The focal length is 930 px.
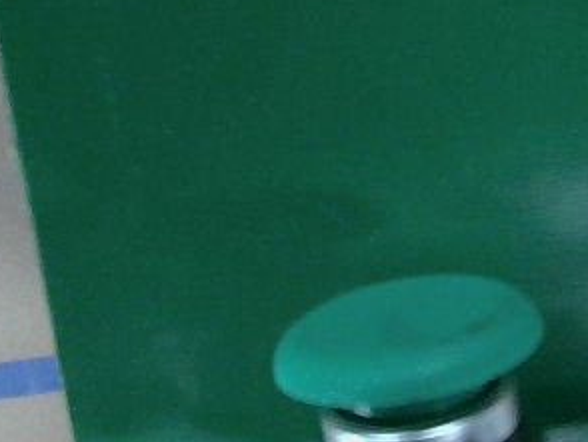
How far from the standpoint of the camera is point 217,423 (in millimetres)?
179

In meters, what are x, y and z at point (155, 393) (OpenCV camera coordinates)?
(-0.026, 0.033, 0.179)

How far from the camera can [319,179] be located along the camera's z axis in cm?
17.0

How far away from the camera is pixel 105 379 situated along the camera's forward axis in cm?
18.0

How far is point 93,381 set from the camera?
0.18 metres

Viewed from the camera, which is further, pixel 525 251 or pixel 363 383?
pixel 525 251

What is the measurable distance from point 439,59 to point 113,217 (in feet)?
0.22

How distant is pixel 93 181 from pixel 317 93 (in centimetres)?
4.4

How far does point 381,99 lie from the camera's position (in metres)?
0.17

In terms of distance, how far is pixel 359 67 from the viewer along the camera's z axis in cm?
16.6

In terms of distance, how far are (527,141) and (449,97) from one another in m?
0.02

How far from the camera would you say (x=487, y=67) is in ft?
0.54

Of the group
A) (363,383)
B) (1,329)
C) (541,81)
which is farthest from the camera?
(1,329)

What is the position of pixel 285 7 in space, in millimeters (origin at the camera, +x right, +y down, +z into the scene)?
(-2, -38, 165)

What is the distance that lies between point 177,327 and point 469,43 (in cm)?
7.5

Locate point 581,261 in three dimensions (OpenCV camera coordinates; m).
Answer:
(0.053, 0.007, 0.167)

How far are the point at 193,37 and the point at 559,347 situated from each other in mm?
88

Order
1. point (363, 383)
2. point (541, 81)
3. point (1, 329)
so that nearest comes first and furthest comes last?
1. point (363, 383)
2. point (541, 81)
3. point (1, 329)

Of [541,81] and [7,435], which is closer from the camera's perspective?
[541,81]

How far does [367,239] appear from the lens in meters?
0.17

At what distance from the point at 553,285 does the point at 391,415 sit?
4.7cm

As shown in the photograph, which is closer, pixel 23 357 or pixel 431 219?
pixel 431 219

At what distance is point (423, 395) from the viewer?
137 millimetres
